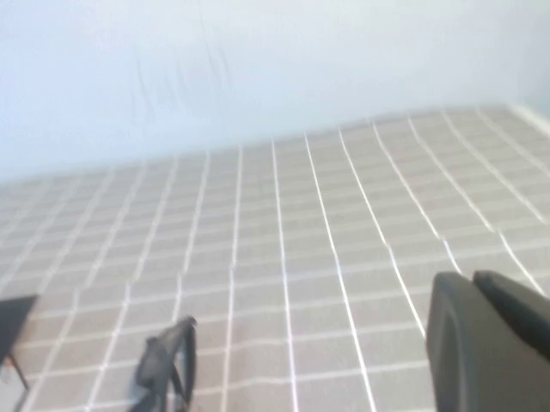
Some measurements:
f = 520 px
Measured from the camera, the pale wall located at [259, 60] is 29 inches away.
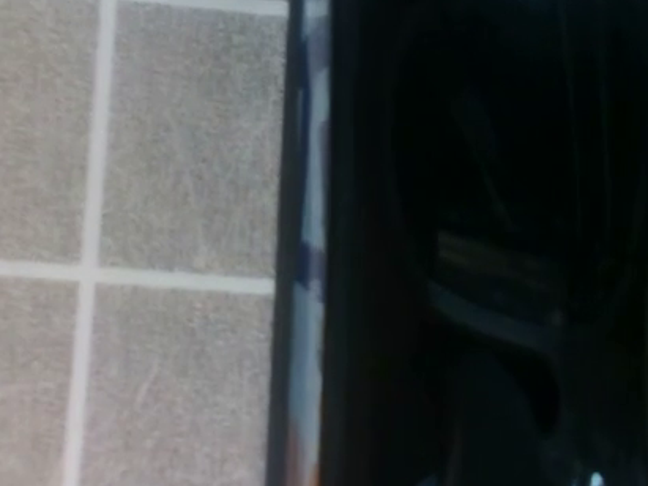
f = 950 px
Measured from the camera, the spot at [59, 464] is 7 inches away.
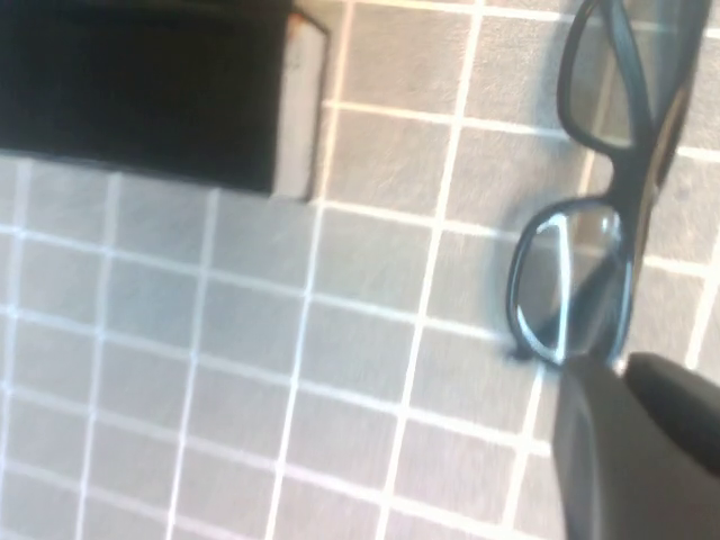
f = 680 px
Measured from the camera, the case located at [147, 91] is 10 inches away.
